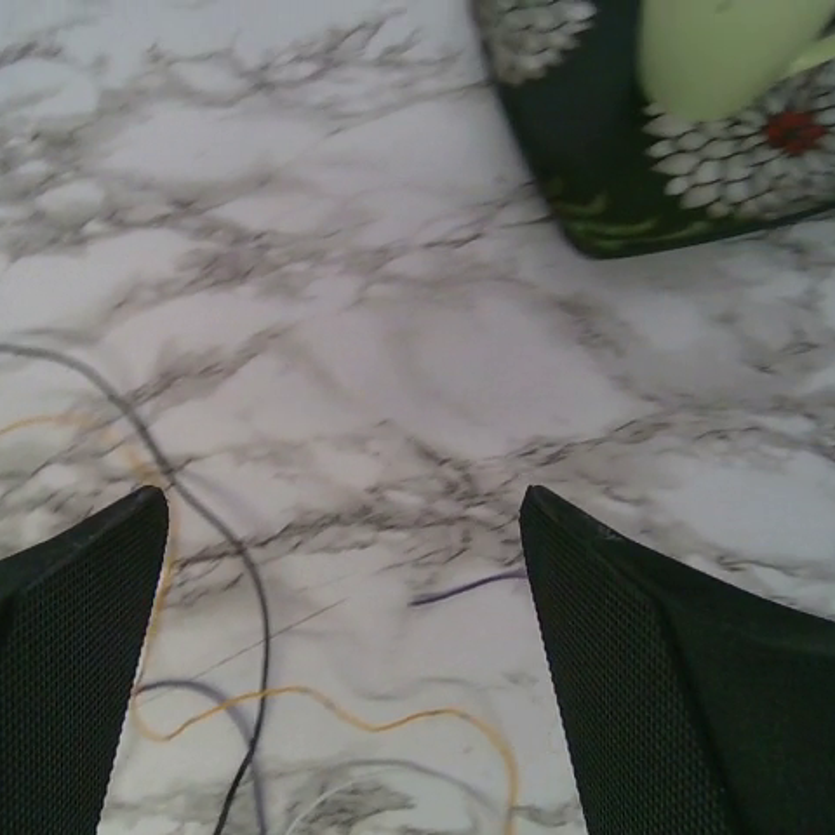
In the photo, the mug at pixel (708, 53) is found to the right of the gripper.
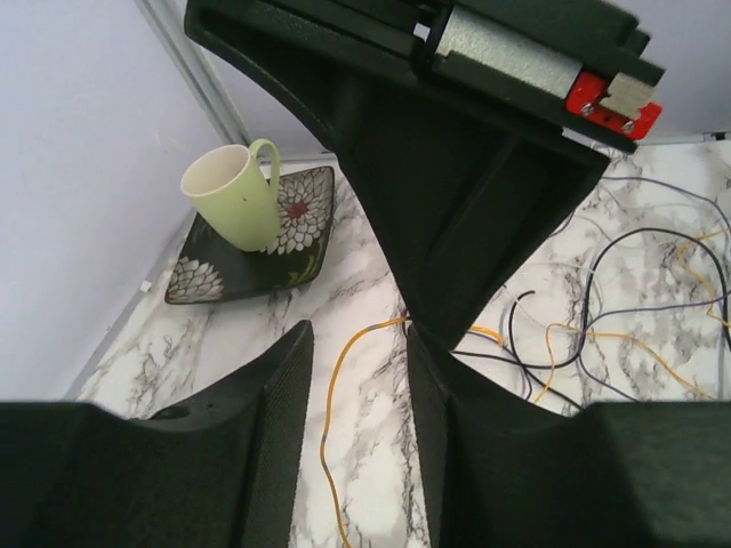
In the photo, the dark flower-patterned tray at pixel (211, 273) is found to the left of the gripper.
